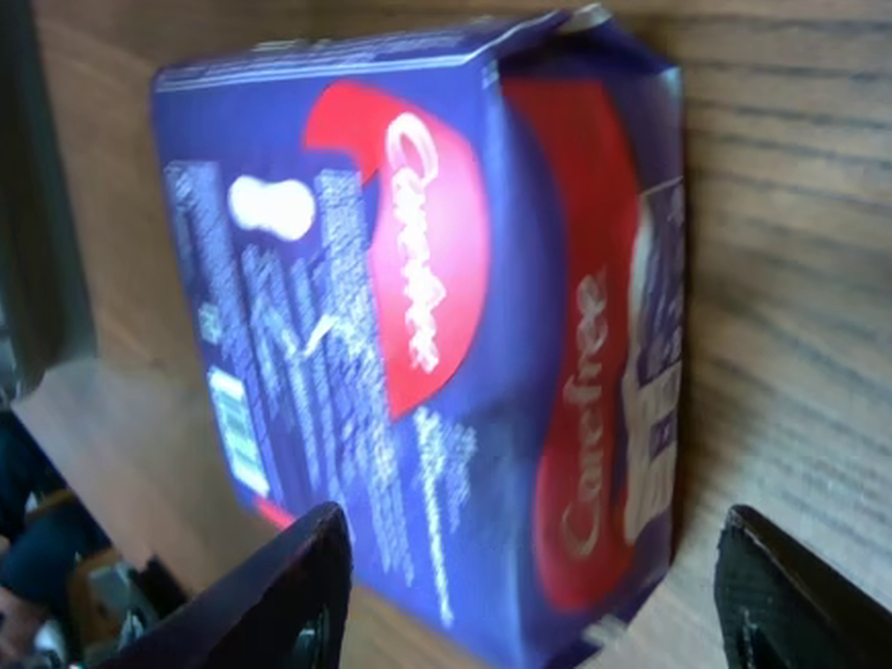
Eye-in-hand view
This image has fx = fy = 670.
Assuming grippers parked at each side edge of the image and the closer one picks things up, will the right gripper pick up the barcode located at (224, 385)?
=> no
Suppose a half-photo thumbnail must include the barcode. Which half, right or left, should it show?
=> left
